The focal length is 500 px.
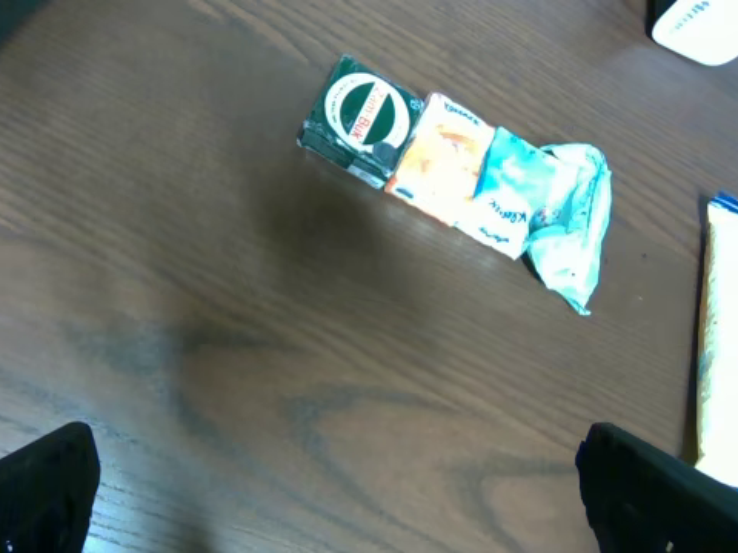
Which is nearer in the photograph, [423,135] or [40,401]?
[40,401]

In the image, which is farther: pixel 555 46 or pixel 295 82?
pixel 555 46

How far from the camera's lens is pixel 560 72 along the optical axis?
0.411 meters

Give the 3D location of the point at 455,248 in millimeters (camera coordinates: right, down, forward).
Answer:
(57, -19, 335)

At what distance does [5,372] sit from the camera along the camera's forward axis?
22.8 centimetres

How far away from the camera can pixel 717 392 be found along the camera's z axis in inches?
14.32

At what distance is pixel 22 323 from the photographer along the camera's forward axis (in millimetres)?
235

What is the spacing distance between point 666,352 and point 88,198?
0.399m

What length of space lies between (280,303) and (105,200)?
0.366 feet

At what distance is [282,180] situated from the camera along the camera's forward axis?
302 millimetres

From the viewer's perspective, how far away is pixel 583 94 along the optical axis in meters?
0.415

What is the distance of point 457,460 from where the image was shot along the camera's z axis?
30.0cm

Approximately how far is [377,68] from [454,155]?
0.299 feet

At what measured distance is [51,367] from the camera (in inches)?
9.27

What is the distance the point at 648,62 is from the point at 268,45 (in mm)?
339

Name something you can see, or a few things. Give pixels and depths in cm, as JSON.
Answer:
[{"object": "pack", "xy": [463, 169], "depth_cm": 31.5}]

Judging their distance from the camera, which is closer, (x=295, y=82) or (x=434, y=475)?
(x=434, y=475)

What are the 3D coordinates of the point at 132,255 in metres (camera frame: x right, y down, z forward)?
(-0.128, -0.011, 0.261)
